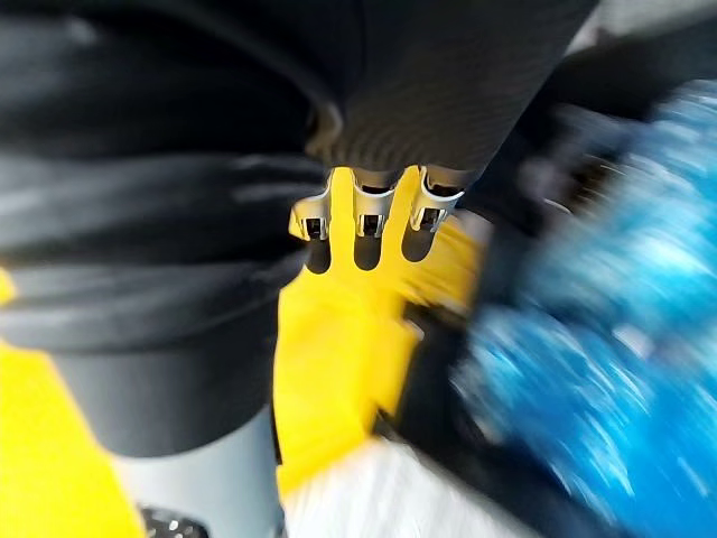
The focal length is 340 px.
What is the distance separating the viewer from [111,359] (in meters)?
0.053

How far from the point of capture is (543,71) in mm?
62

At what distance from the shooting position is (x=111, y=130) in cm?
4.0

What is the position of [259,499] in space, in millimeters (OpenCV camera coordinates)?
(-20, 48, 76)

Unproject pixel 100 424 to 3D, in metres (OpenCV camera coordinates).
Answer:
(-0.043, 0.024, 0.058)

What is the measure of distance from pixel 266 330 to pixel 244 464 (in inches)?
1.15

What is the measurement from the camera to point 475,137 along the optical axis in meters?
0.074

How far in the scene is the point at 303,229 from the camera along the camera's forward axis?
0.147m

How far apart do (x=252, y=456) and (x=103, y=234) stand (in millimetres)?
52

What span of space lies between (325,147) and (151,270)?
0.039 m

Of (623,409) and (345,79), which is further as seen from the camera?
(623,409)

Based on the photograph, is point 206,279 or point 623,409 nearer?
point 206,279

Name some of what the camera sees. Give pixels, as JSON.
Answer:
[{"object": "yellow lid", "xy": [337, 359]}]

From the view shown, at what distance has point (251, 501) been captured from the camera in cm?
7.4

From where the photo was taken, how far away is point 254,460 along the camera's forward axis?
0.072m

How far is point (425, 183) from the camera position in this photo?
127 mm

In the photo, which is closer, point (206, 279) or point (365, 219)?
point (206, 279)

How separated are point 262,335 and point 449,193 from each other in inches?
3.62
